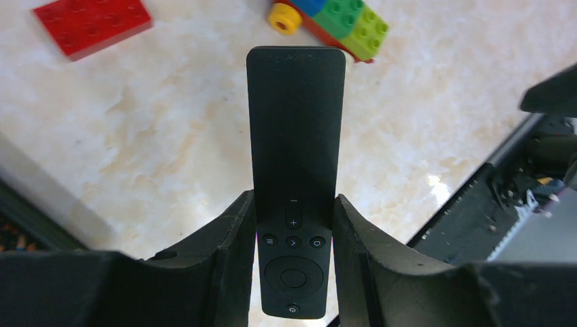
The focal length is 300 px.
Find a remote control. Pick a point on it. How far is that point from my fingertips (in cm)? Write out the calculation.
Where the fingertips would meet: at (293, 201), depth ≈ 14.9 cm
Remote control: at (294, 122), depth ≈ 12.0 cm
Ahead = object depth - fingertip depth = 12.0 - 14.9 = -2.9 cm
Right of the fingertips ≈ 0.1 cm
Down from the fingertips ≈ -3.6 cm
Total distance = √(ahead² + right² + down²) = √((-2.9)² + 0.1² + (-3.6)²) = 4.6 cm
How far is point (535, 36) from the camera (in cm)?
42.2
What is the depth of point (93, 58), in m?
0.217
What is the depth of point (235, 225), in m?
0.099
